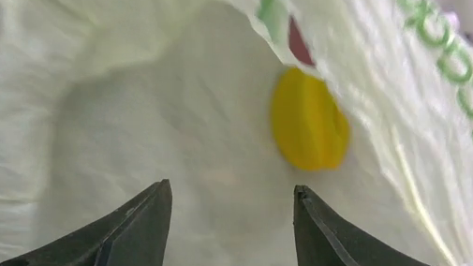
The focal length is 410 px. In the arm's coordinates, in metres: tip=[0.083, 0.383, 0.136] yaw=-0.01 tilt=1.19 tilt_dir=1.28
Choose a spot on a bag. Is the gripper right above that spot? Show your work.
Bag: at (150, 134)
Where the gripper would land: (229, 192)
Gap right in the picture ≈ 0.016 m, ignoring height (the point only appears left of the landing spot because of the viewpoint)
Gap up in the picture ≈ 0.051 m
Picture right, in the arm's axes = (cos(yaw), sin(yaw)) = (cos(-0.01), sin(-0.01)) = (1.000, -0.010)
Picture up, in the arm's axes = (-sin(yaw), cos(yaw)) = (0.010, 1.000)
Move = gap right × picture right + gap up × picture up = 0.016 × (1.000, -0.010) + 0.051 × (0.010, 1.000) = (0.017, 0.051) m
New position = tip + move = (0.083, 0.383) + (0.017, 0.051) = (0.100, 0.434) m
Distance to move = √(0.017² + 0.051²) = 0.054 m
Lined up (within 0.02 m)? 0.054 ≥ 0.02, so no
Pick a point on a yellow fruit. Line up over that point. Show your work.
Yellow fruit: at (309, 120)
Where the gripper would land: (229, 192)
Gap right in the picture ≈ 0.146 m
Gap up in the picture ≈ 0.078 m
Picture right, in the arm's axes = (cos(yaw), sin(yaw)) = (cos(-0.01), sin(-0.01)) = (1.000, -0.010)
Picture up, in the arm's axes = (-sin(yaw), cos(yaw)) = (0.010, 1.000)
Move = gap right × picture right + gap up × picture up = 0.146 × (1.000, -0.010) + 0.078 × (0.010, 1.000) = (0.147, 0.077) m
New position = tip + move = (0.083, 0.383) + (0.147, 0.077) = (0.230, 0.460) m
Distance to move = √(0.147² + 0.077²) = 0.166 m
Lined up before the move (within 0.02 m)? 0.166 ≥ 0.02, so no
